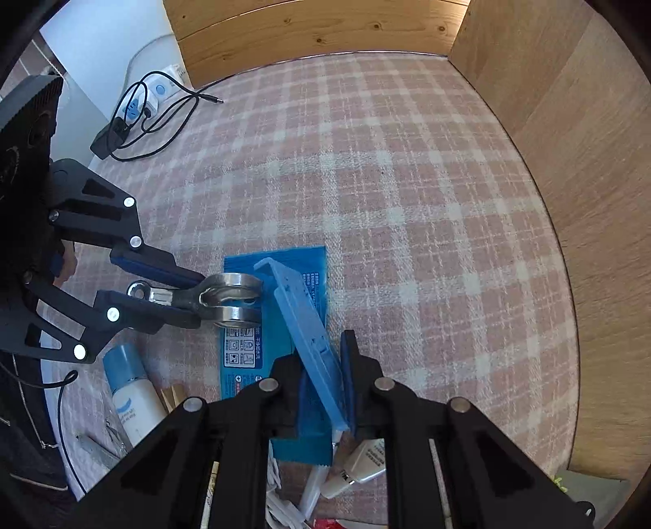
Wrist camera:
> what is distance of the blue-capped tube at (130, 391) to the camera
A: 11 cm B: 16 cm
A
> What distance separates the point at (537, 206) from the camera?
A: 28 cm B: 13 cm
B
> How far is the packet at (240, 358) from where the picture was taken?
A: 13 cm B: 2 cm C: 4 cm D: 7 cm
A
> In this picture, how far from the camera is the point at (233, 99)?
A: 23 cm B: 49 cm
A
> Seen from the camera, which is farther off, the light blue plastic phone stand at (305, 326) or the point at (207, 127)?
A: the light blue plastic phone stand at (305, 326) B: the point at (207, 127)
B
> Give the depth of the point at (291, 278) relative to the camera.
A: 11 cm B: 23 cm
A
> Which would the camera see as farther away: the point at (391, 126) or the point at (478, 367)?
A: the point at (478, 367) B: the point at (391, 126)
B
